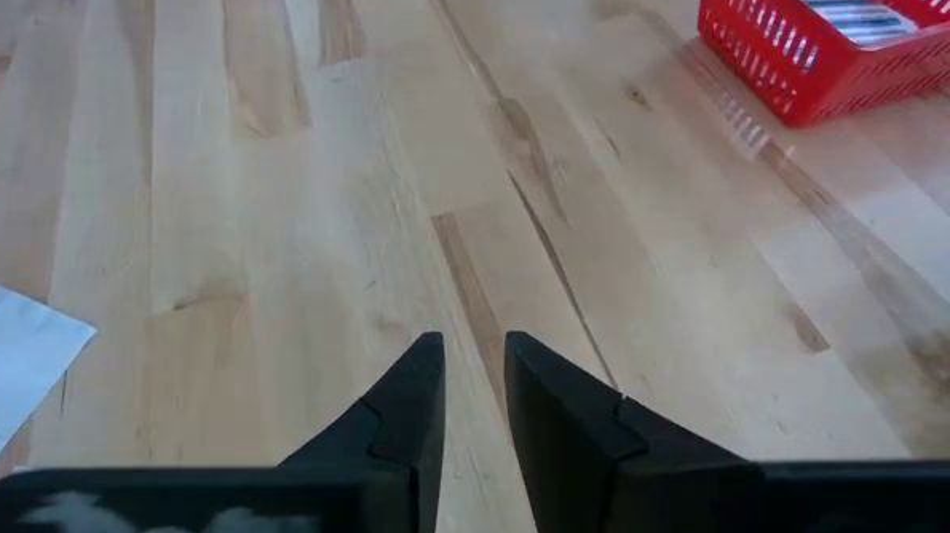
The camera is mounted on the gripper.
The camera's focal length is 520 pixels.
end-effector offset to the red bin near 819,77 - 161 millimeters right, 57 millimeters up, 151 millimeters forward
